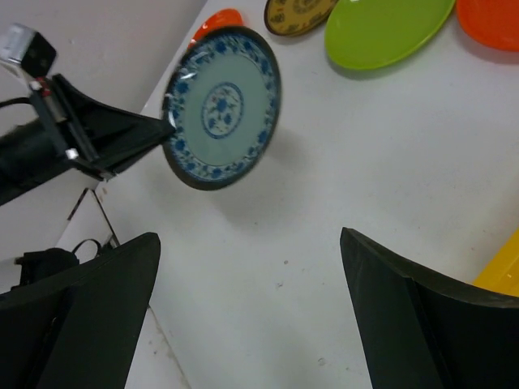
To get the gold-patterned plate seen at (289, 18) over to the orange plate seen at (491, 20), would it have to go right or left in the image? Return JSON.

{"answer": "right"}

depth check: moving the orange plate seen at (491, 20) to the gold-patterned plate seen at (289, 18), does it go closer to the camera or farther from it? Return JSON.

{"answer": "farther"}

